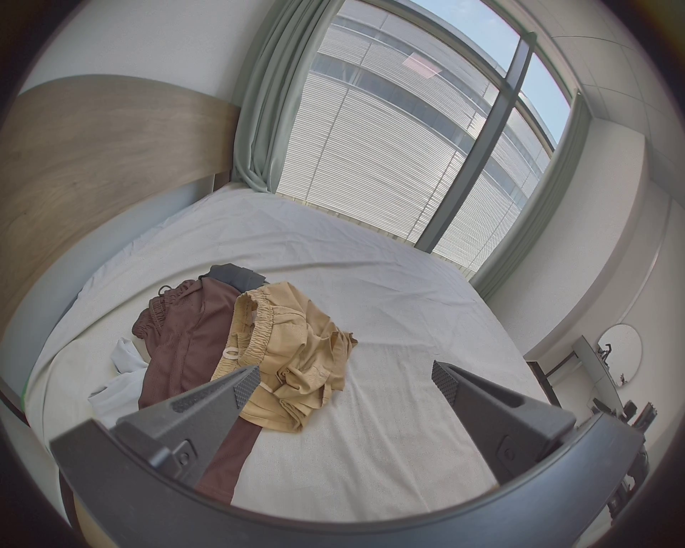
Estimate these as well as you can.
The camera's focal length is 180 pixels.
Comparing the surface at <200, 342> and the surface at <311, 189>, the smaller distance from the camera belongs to the surface at <200, 342>.
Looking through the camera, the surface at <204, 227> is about 57.5cm away.
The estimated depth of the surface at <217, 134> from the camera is 68.7cm.
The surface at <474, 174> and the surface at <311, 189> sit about 125.7cm from each other.
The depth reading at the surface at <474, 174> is 112.0cm.
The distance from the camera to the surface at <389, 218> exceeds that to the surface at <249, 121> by 68.0cm.
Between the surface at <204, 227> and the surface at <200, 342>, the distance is 49.9cm.
